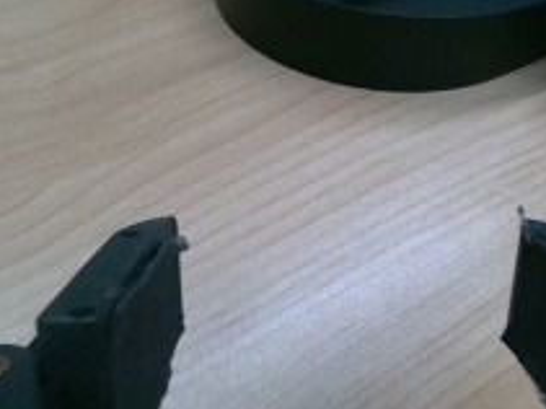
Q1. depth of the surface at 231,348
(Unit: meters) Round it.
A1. approx. 0.14 m

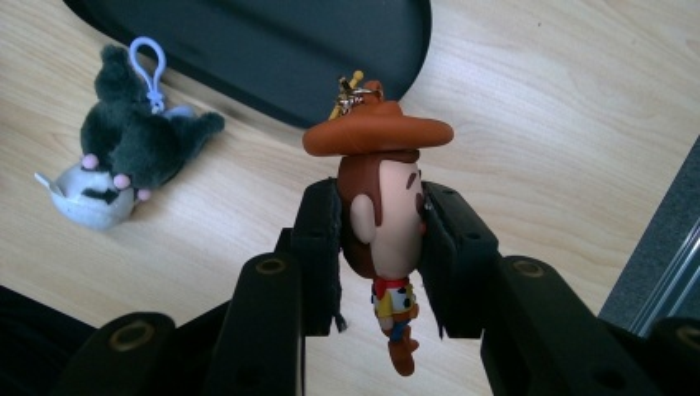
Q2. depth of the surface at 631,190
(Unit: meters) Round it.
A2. approx. 0.29 m

